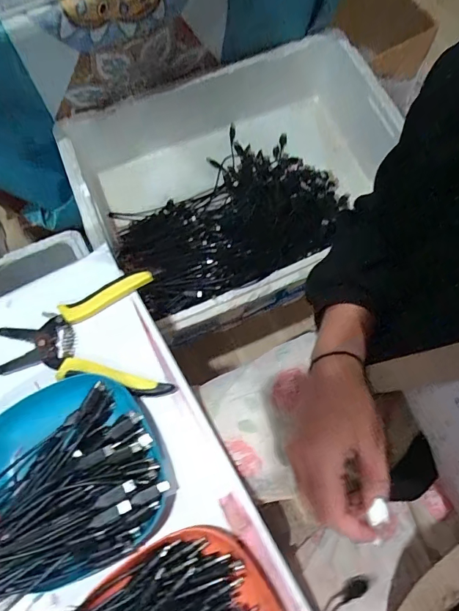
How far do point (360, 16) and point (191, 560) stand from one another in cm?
93.0

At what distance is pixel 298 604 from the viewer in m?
0.322

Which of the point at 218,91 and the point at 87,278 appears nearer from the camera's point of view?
the point at 87,278

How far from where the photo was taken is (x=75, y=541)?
0.298 m

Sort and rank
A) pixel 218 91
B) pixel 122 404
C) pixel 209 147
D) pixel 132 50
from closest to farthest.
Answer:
pixel 122 404, pixel 132 50, pixel 218 91, pixel 209 147

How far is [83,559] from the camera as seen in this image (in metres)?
0.297

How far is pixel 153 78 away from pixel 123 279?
0.524 meters

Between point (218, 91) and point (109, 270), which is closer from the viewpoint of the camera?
point (109, 270)

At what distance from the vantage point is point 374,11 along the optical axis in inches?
32.43

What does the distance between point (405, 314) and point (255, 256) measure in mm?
379

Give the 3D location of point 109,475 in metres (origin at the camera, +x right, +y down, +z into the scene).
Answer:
(-0.090, 0.128, 0.321)

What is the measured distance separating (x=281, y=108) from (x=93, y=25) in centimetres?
43.0

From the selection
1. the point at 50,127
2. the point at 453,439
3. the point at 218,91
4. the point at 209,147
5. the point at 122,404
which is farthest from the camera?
the point at 209,147

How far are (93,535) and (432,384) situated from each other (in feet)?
0.850

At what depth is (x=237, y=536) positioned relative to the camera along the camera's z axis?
0.332 meters

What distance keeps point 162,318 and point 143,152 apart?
40.1 centimetres

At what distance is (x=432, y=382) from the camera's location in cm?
29.4

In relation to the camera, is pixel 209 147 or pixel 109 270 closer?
pixel 109 270

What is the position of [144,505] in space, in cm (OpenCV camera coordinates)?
(-6.2, 14.7, 31.4)

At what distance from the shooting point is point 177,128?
2.789 ft

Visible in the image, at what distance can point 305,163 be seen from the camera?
0.882 meters

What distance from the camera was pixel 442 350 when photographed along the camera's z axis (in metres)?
0.286

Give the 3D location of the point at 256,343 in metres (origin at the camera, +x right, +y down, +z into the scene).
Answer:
(0.058, 0.083, 0.921)
